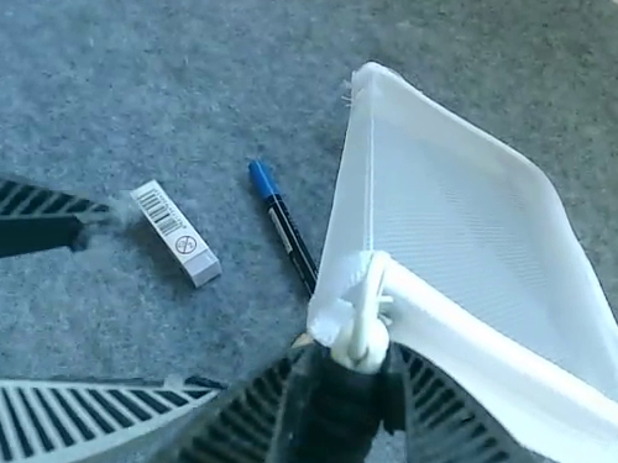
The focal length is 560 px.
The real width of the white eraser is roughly 0.6 inches.
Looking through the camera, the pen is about 12.0 inches away.
